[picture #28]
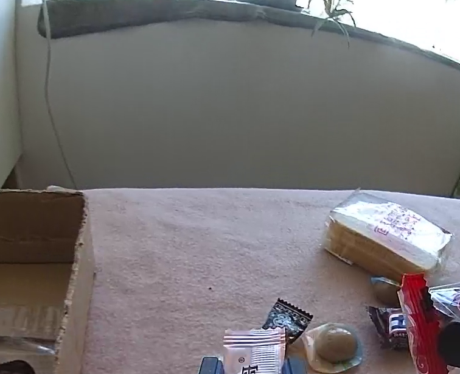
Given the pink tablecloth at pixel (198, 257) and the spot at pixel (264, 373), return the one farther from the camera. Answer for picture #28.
The pink tablecloth at pixel (198, 257)
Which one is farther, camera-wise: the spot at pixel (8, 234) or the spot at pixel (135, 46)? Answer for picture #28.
The spot at pixel (135, 46)
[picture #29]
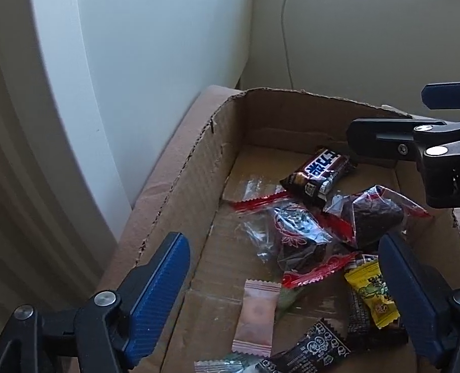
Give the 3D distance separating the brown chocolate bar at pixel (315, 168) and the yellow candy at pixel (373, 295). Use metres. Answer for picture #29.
0.111 m
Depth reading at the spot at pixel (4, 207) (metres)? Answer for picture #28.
0.242 m
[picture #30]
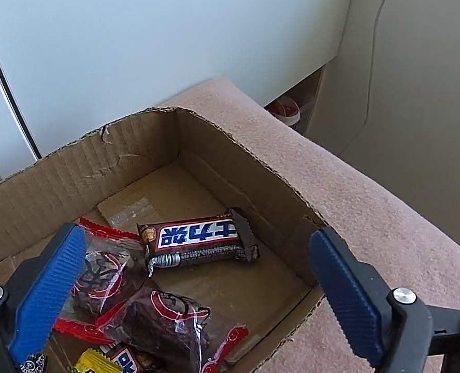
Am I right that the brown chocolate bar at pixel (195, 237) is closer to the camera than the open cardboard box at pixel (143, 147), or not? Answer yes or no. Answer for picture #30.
Yes
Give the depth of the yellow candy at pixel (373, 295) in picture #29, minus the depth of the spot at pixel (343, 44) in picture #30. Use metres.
-0.443 m
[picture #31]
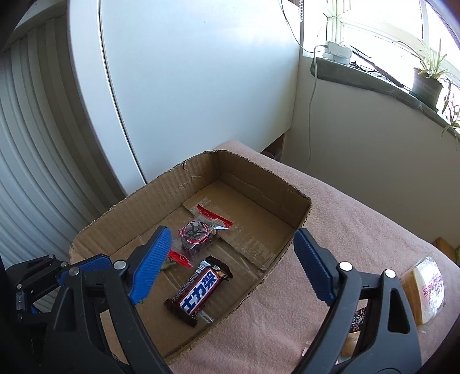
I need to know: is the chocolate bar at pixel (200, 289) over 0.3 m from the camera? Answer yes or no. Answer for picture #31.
No
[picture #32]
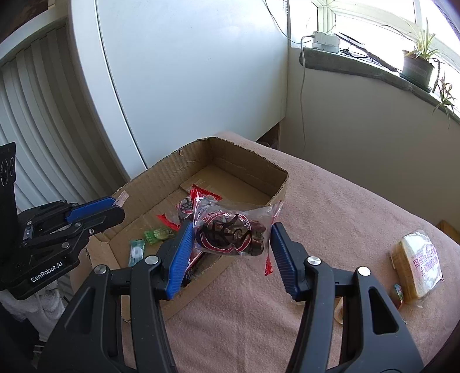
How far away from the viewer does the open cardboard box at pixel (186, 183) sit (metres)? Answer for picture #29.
0.192 m
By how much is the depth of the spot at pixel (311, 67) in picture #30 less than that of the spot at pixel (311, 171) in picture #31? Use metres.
0.139 m
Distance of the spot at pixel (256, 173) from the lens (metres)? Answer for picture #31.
0.233 m
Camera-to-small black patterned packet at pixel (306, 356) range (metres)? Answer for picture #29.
0.149 m
